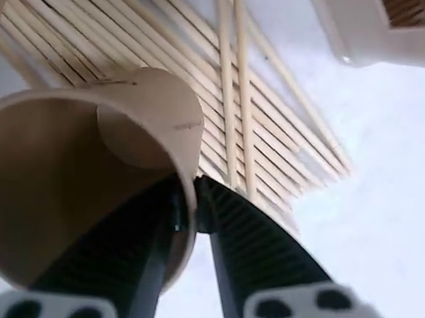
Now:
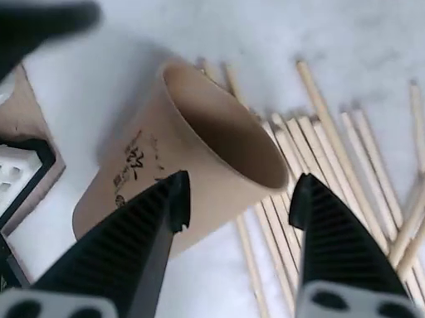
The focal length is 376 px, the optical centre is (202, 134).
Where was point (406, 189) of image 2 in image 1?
[207, 3]
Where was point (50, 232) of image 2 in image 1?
out of view
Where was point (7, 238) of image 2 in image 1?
out of view
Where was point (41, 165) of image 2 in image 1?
out of view
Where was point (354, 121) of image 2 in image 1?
out of view
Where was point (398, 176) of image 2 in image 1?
out of view
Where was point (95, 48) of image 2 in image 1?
out of view
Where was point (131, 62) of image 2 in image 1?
out of view
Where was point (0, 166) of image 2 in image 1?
out of view
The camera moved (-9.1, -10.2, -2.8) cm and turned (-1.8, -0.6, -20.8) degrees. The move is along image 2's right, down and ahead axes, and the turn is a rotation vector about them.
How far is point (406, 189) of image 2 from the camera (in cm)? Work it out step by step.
Same point in image 1: (207, 3)
Lens distortion: small
With the camera's turn undone = (207, 3) rotated by (1.8, 0.6, 20.8) degrees = (260, 1)
Parallax in y = 1 - 189 = -188 px
Pixels from centre = 1 - 134 = -133 px
Depth = (focal length * move down - pixels from centre * move ahead) / parallax = (376 * (-10.2) - (-133) * (-2.8)) / (-188) = (-3835.2 - 372.4) / (-188) = -4207.6 / (-188) = 22.4 cm
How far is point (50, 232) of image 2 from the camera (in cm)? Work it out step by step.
Same point in image 1: out of view, so can't triangulate
Estimated depth ≈ 22.5 cm
